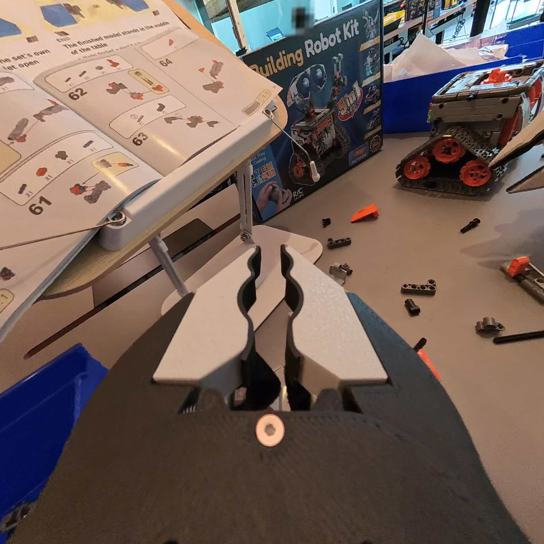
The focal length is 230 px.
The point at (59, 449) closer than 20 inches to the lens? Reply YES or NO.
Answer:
YES
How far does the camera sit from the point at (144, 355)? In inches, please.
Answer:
around 2.7 inches
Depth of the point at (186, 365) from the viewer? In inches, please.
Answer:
around 2.6 inches
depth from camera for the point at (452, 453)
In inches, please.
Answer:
around 1.9 inches
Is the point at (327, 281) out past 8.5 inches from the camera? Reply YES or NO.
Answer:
NO
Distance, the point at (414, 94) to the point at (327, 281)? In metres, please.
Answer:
around 0.569 metres
